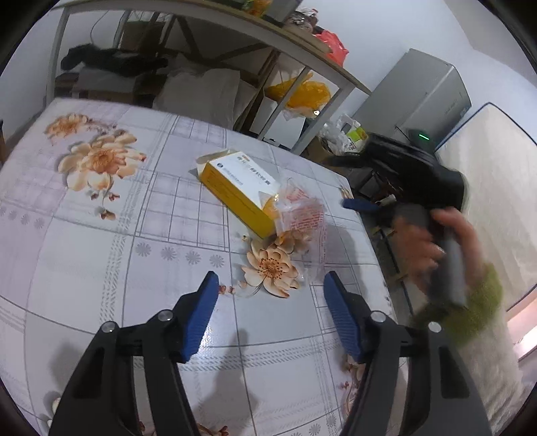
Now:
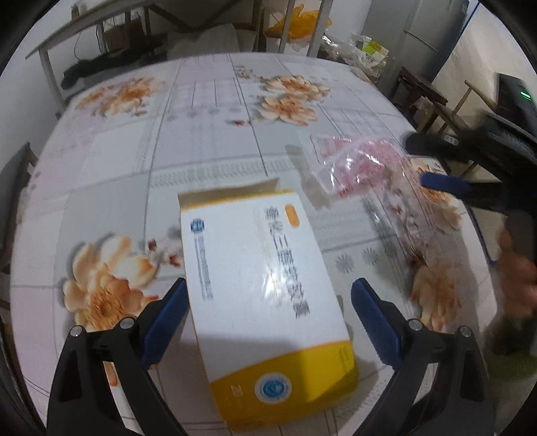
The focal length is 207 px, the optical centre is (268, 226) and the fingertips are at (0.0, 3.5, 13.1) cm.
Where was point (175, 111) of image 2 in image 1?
[149, 235]
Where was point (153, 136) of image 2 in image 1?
[121, 275]
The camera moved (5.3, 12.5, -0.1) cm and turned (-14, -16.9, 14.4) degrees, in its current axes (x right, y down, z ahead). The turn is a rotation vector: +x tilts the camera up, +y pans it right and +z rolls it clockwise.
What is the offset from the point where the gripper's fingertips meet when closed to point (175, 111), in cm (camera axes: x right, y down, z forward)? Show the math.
Match in image 1: (149, 235)
Lens distortion: too large to triangulate
Depth ~ 20.5 cm
Right of the camera ~ -11.4 cm
Down from the camera ~ -14.1 cm
From the fingertips = (right, down, depth) - fingertips = (-11.4, -14.1, 20.5) - (0.0, 3.5, 13.1) = (-11.4, -17.6, 7.4) cm
Between the fingers? no
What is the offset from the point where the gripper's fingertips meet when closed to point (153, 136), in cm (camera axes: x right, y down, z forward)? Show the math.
Match in image 1: (121, 275)
Lens distortion: too large to triangulate
Depth ~ 18.0 cm
Right of the camera ~ -12.3 cm
Down from the camera ~ -9.6 cm
From the fingertips = (right, down, depth) - fingertips = (-12.3, -9.6, 18.0) - (0.0, 3.5, 13.1) = (-12.3, -13.1, 4.9) cm
Between the fingers? no
